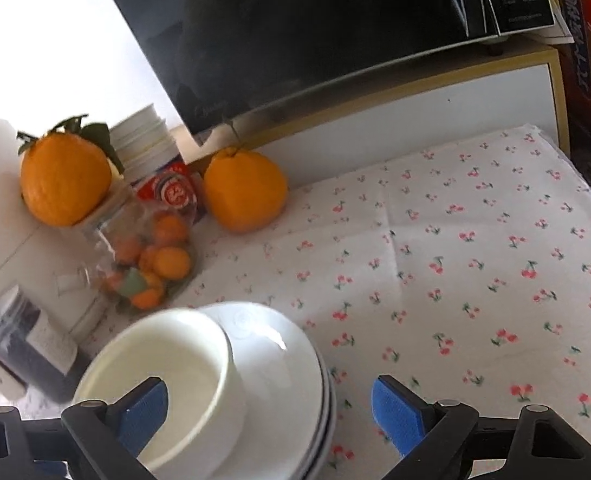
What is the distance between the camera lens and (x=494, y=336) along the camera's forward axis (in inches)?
9.09

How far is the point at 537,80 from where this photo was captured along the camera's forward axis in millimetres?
403

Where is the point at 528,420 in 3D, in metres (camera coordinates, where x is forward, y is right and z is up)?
(0.076, 0.055, -0.040)

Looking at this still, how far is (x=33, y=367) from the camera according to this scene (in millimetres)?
318

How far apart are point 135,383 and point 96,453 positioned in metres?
0.190

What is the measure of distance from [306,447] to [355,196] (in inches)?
11.79

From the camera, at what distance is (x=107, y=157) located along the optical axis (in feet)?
1.340

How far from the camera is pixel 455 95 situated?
1.416 feet

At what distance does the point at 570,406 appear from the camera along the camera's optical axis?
6.73 inches

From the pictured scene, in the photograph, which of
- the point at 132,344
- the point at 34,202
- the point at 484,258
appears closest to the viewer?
the point at 132,344

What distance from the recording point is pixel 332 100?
1.547 ft

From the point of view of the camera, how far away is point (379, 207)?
1.300ft

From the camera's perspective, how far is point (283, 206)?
1.490 feet

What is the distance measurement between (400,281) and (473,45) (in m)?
0.351

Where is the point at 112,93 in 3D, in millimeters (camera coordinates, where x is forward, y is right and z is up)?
(589, -295, 249)

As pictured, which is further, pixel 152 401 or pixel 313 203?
pixel 313 203

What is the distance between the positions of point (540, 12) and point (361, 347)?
0.387 metres

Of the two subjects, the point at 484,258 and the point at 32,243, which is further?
the point at 32,243

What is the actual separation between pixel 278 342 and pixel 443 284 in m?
0.131

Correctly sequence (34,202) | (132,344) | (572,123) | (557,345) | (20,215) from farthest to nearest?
(572,123) > (20,215) > (34,202) > (132,344) > (557,345)

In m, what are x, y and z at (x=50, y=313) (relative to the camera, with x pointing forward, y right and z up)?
(0.365, -0.258, -0.072)

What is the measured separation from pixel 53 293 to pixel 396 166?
1.319 feet
